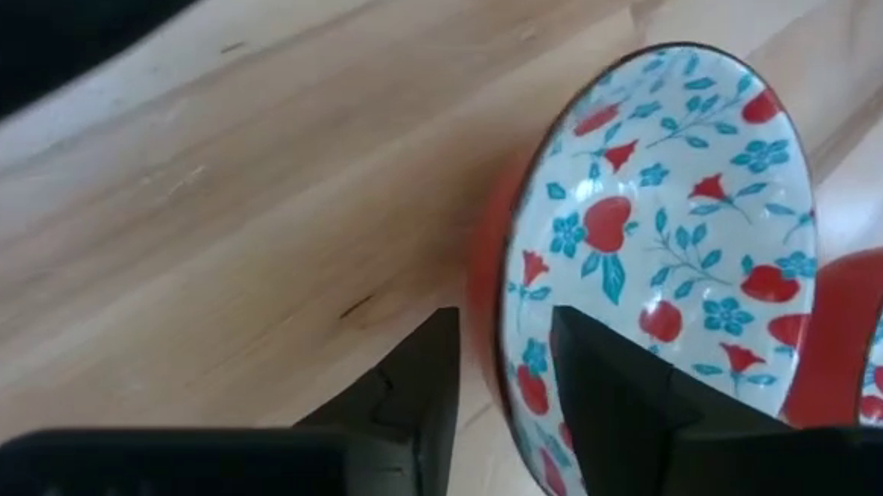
How far is the top floral bowl at (663,238) displaced sideways from the gripper fingers, in m? A rough figure will do. Tell me briefly.
Roughly 0.06 metres to the right for the top floral bowl at (663,238).
Estimate the camera's range to the top floral bowl at (663,238). Answer in m. A rough figure will do. Tell me briefly.
0.17 metres or so.
